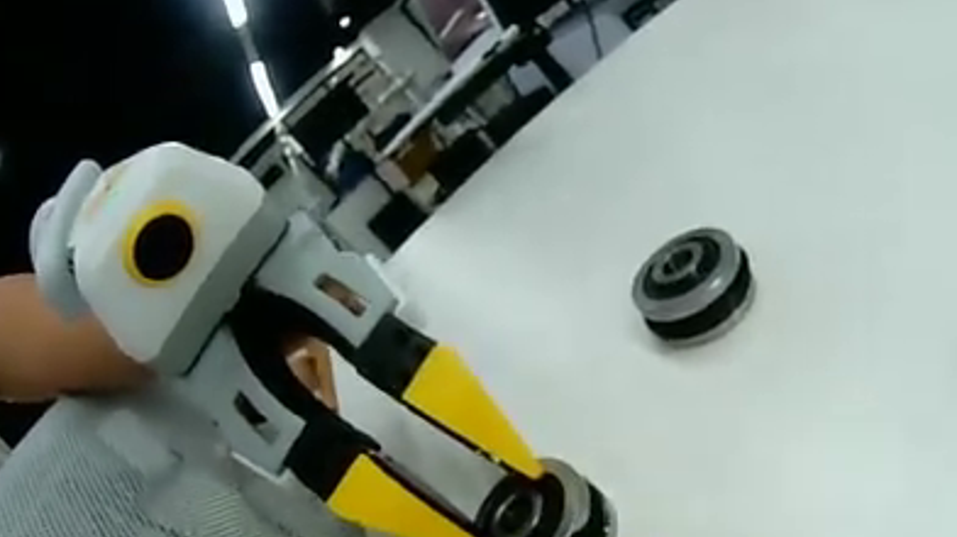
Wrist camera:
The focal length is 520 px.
### Say the depth of the wheel at column 696, row 286. I need it in centimeters. No need to be exact.
16

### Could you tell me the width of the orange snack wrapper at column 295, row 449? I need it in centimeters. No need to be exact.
Can't see any orange snack wrapper

